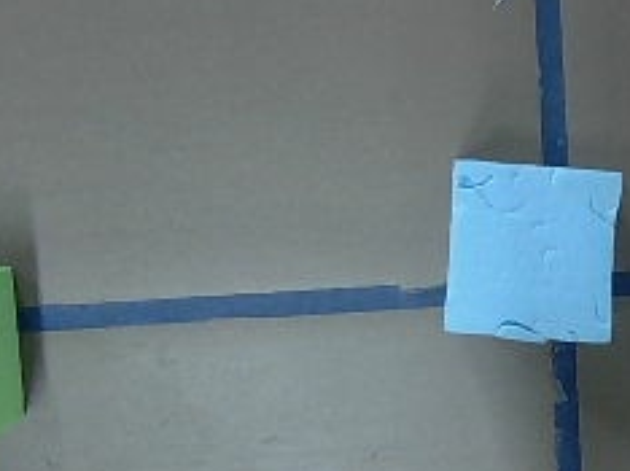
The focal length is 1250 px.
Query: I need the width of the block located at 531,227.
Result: Approx. 5.6 centimeters.
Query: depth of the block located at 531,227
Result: Approx. 43.3 centimeters.
